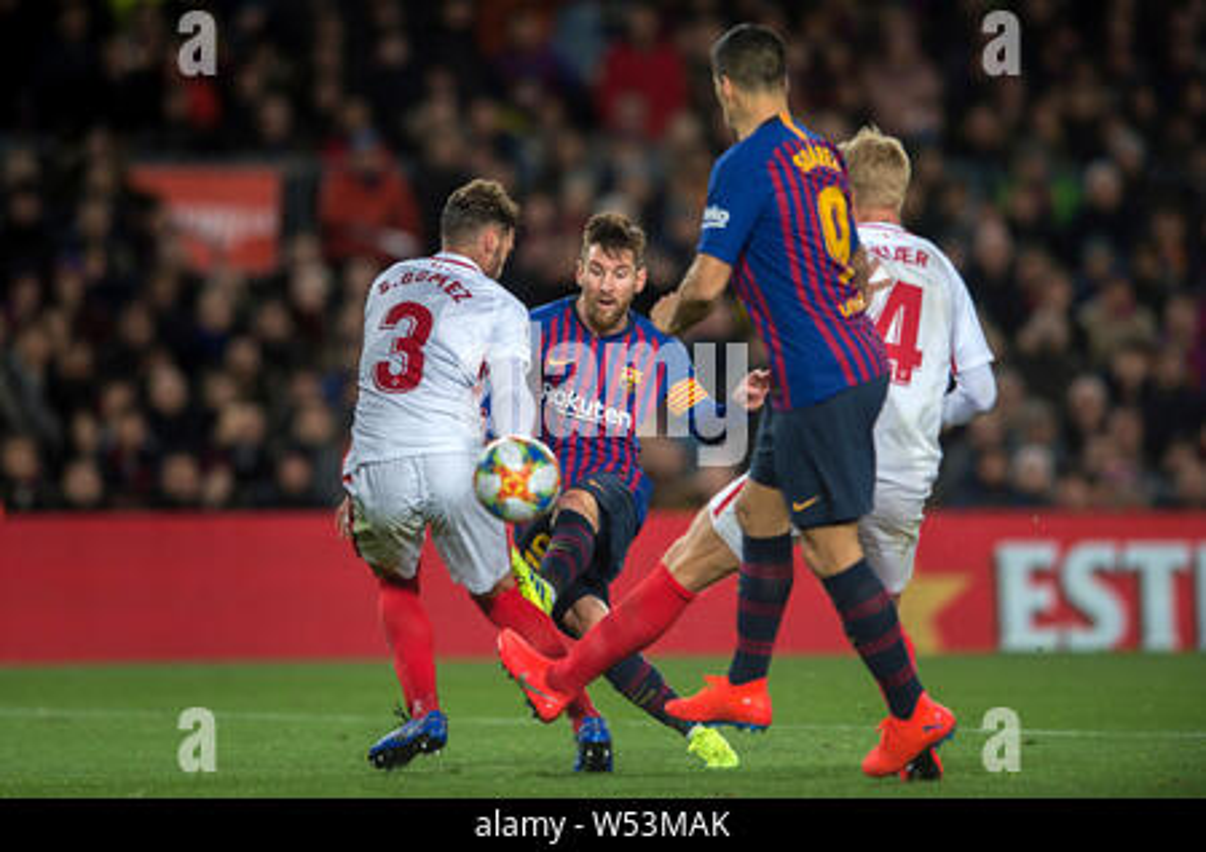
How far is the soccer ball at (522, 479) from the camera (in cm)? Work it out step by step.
Opposite edges: (473, 479), (561, 479)
Real size ≈ 28.3 cm
Size in pixels = 561 − 473 = 88 px
Focal length ≈ 3860 px
Distance from the camera = focal length × real size / size in pixels = 3860 × 28.3 / 88 = 1241.3 cm
